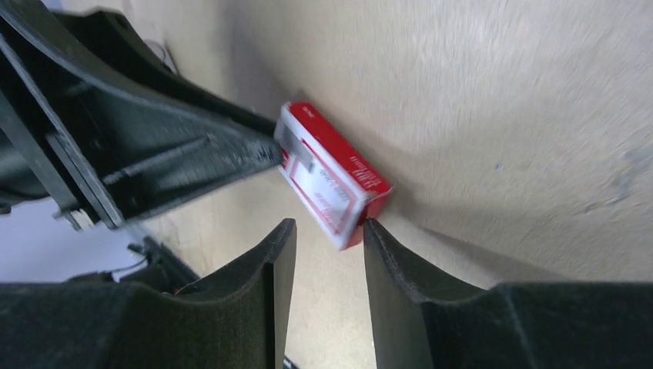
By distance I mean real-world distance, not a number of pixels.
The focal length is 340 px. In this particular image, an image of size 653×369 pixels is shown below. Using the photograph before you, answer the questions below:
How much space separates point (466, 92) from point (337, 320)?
0.554ft

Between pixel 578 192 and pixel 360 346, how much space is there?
0.163 m

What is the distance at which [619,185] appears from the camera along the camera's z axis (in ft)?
0.311

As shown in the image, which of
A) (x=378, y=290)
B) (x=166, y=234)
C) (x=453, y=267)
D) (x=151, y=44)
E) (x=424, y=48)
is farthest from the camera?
(x=166, y=234)

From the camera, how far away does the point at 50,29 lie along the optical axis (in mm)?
133

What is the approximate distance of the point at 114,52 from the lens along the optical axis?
0.562ft

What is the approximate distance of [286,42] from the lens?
17.3cm

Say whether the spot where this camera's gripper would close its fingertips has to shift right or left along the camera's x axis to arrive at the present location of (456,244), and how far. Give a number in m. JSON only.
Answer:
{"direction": "right", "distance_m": 0.053}

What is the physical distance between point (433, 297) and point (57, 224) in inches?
30.91

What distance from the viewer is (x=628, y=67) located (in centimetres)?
8.5

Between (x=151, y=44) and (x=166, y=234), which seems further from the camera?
(x=166, y=234)

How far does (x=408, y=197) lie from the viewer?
0.491 ft

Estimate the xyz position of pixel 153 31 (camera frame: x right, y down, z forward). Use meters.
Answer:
(-0.153, -0.136, 0.283)

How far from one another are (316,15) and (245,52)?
6.6 cm

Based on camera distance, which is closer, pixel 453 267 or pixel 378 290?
pixel 378 290

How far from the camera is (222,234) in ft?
1.064

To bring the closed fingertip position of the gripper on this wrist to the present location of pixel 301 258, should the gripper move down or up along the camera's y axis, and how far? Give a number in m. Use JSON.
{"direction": "down", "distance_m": 0.032}

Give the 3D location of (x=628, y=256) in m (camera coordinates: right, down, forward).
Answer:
(0.088, 0.020, 0.099)

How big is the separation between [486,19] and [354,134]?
7.2 cm

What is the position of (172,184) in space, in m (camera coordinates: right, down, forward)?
(-0.079, -0.003, 0.164)

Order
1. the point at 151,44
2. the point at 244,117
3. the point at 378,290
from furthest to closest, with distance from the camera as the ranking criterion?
1. the point at 151,44
2. the point at 244,117
3. the point at 378,290

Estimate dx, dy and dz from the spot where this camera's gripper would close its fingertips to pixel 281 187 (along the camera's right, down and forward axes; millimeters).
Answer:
(-32, -17, 72)

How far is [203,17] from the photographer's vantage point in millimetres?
220

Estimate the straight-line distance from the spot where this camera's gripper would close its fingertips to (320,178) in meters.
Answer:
0.023

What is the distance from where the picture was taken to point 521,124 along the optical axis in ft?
0.352

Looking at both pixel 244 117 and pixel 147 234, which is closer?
pixel 244 117

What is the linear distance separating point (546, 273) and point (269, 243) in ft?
0.320
